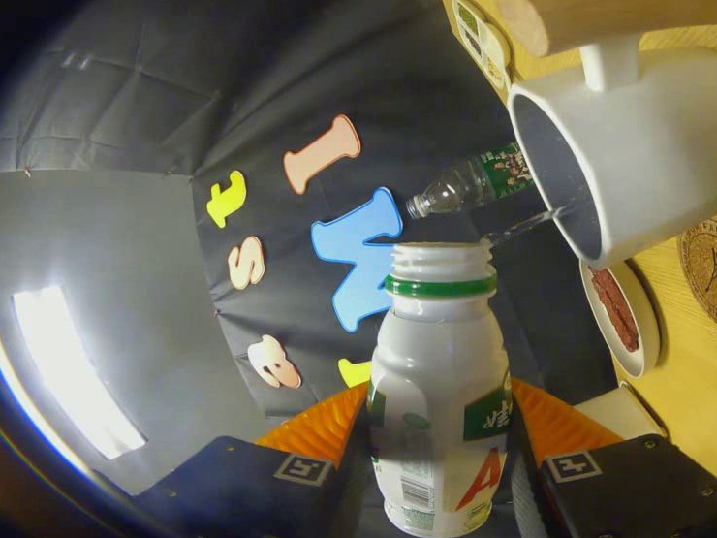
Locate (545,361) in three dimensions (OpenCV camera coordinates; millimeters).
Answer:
(408, 250, 600)

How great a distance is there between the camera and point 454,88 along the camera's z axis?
654mm

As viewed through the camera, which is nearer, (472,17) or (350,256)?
(472,17)

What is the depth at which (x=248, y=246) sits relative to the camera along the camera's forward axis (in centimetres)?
106.9

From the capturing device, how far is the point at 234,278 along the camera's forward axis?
3.729 ft

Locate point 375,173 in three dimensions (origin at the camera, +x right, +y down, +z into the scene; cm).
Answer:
(3.5, -28.5, 79.5)

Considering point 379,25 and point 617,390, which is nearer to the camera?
point 617,390

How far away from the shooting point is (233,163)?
3.462 feet

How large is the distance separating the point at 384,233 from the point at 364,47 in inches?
24.92

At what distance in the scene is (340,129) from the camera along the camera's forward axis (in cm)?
82.8

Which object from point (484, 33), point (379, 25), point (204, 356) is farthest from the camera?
point (204, 356)

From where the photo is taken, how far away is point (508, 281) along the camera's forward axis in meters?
0.63

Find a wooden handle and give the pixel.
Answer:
[614, 9]

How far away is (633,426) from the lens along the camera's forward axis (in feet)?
0.74

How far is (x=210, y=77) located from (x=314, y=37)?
336 millimetres

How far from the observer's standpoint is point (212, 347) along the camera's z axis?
136.4cm

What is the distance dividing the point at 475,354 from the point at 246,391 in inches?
61.18

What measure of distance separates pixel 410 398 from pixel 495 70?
1.660 ft
